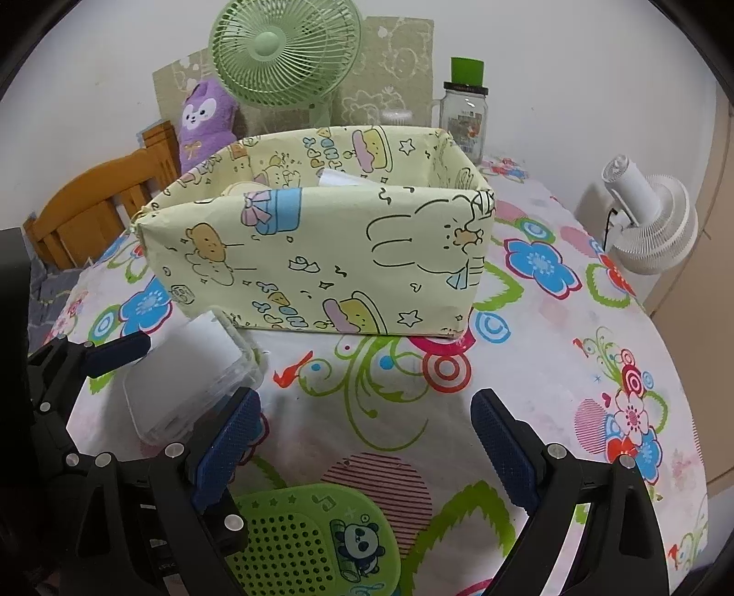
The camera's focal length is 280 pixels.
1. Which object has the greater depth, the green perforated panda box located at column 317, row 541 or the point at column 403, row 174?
The point at column 403, row 174
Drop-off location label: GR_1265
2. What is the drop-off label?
GR_1265
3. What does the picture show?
A black gripper with blue pads reaches over a table with a colorful floral cloth, where a cartoon-covered box, a white case and a green panda-decorated item sit, with fans nearby.
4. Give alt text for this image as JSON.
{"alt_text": "Robot gripper over a floral tablecloth with a cartoon-patterned open box, a jar and fans"}
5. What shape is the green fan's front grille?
The green fan's front grille is round.
